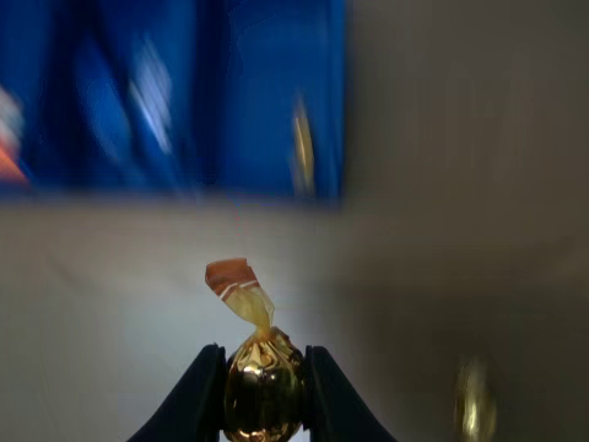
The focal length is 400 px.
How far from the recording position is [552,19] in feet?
1.01

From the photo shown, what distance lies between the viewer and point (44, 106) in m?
0.27

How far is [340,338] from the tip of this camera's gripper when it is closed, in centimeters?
18.4

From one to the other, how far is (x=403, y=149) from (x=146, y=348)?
0.23 metres

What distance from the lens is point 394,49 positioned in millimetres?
310

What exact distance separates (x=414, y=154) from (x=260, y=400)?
0.25 metres

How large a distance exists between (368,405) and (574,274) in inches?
6.36

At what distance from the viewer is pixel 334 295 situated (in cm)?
27.9

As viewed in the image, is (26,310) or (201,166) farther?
(26,310)

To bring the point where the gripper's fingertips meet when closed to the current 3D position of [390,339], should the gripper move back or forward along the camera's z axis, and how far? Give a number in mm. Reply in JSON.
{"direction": "forward", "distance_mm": 173}

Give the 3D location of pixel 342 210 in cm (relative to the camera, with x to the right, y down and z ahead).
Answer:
(3.4, -0.7, 29.0)

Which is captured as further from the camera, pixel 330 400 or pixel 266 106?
pixel 266 106

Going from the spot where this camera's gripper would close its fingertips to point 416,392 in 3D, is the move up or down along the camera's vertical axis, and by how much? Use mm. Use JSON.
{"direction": "down", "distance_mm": 80}

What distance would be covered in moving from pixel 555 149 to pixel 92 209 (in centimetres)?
33.9

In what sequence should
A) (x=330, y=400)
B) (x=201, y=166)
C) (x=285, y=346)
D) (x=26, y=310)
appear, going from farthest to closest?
(x=26, y=310) > (x=201, y=166) > (x=285, y=346) > (x=330, y=400)

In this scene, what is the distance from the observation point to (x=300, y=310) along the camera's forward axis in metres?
0.28

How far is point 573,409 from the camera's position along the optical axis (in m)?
0.26

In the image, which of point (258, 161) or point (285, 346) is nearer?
point (285, 346)

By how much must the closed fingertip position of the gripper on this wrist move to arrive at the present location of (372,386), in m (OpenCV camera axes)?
(0.056, 0.077, 0.168)

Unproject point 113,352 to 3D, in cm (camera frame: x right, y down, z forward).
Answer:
(-12.9, 9.4, 27.8)

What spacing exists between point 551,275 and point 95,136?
1.082 feet

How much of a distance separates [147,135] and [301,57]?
0.426 ft

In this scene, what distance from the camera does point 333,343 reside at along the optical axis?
27.3 centimetres

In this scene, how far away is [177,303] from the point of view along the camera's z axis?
28.3cm

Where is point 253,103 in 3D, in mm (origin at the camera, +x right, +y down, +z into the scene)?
(-32, -89, 304)

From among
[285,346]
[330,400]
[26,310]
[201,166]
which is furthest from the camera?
[26,310]

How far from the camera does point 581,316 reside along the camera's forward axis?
0.883 feet
